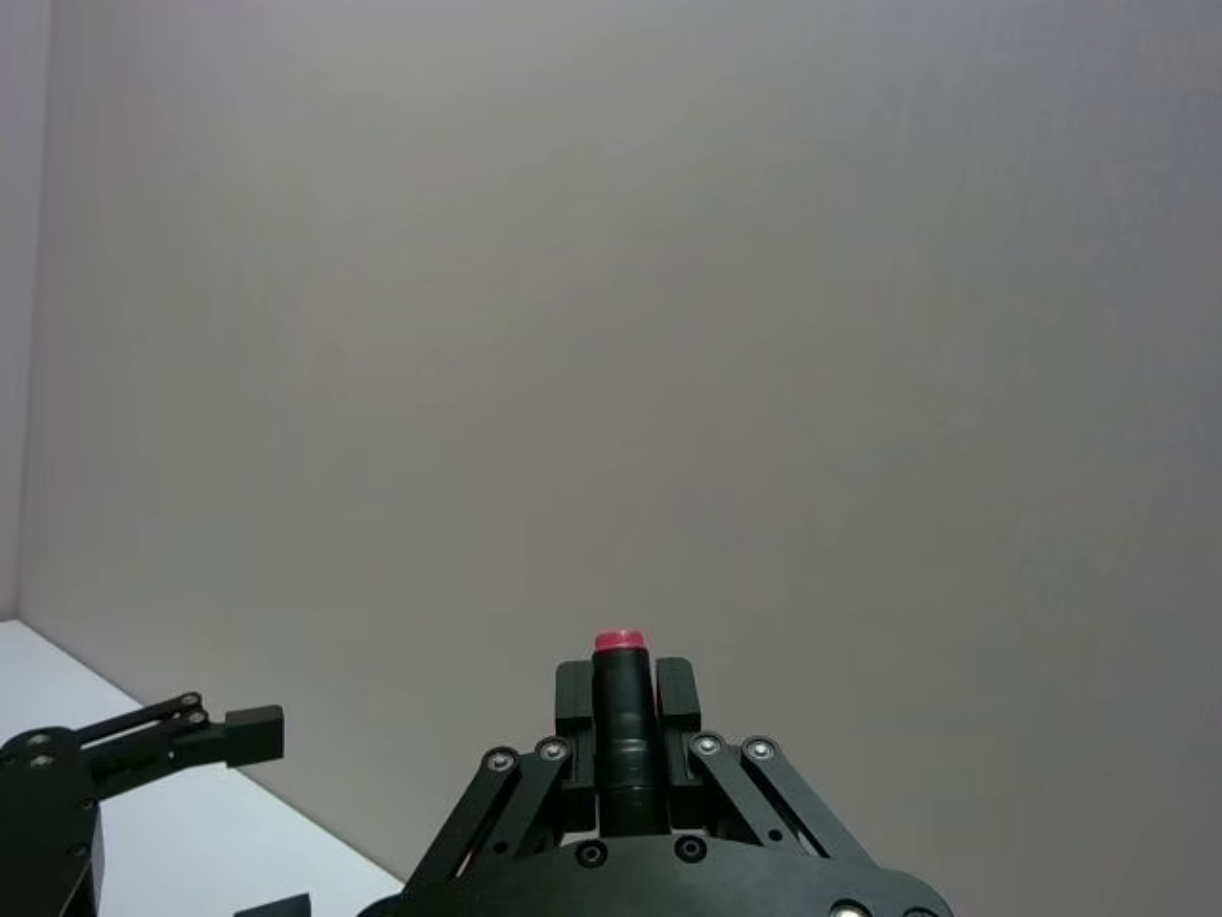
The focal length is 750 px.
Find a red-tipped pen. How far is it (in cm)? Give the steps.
Position in the image: (613, 725)
Opposite edges: (595, 735), (662, 731)
Apparent span = √((662 - 595)² + (735 - 731)²) = 67 px
Actual span ≈ 1.3 cm
Depth = focal length × actual span / apparent span = 750 × 1.3 / 67 = 14.6 cm
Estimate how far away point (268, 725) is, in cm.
25.3
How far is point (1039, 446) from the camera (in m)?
0.274
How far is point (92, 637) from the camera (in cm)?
66.3
